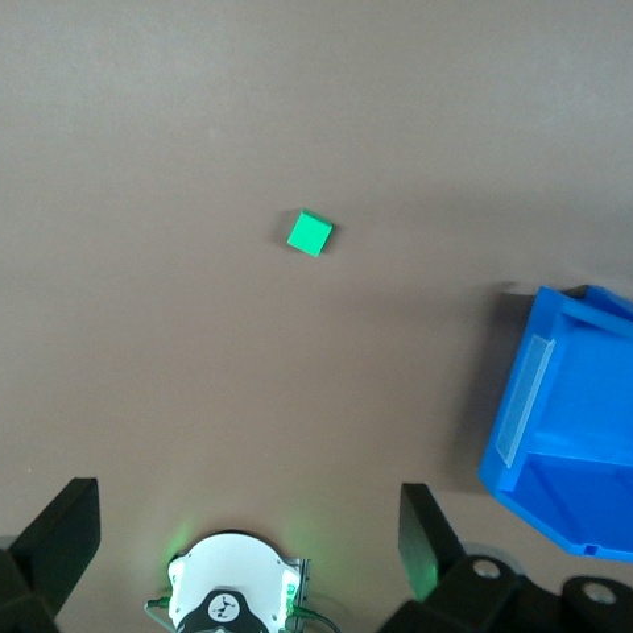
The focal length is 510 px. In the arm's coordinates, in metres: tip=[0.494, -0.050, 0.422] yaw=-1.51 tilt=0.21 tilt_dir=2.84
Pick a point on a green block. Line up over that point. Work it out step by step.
Green block: at (309, 236)
Where the gripper would land: (301, 268)
Gap right in the picture ≈ 0.009 m
Gap up in the picture ≈ 0.039 m
Picture right, in the arm's axes = (cos(yaw), sin(yaw)) = (cos(-1.51), sin(-1.51)) = (0.061, -0.998)
Picture up, in the arm's axes = (-sin(yaw), cos(yaw)) = (0.998, 0.061)
Move = gap right * picture right + gap up * picture up = 0.009 * (0.061, -0.998) + 0.039 * (0.998, 0.061) = (0.039, -0.007) m
New position = tip + move = (0.494, -0.050) + (0.039, -0.007) = (0.533, -0.057) m
Distance to move = sqrt(0.039^2 + (-0.007)^2) = 0.040 m
Lined up to begin with (within 0.02 m)? 0.040 >= 0.02, so no
